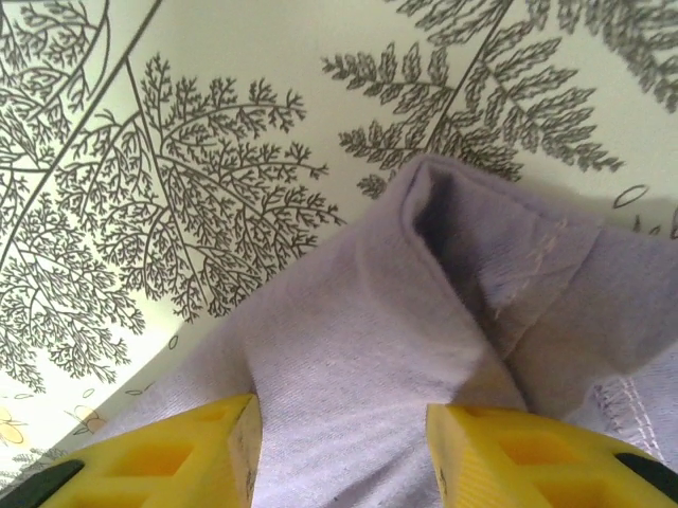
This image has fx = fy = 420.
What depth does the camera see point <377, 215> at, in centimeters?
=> 7.3 centimeters.
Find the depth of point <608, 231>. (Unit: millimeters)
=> The depth is 66 millimeters.
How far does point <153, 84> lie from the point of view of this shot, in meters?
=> I'd estimate 0.075 meters.
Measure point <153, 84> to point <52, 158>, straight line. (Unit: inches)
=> ~1.3 inches
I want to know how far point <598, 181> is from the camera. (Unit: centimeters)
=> The depth is 6.4 centimeters.
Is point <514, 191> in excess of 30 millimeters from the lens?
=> yes
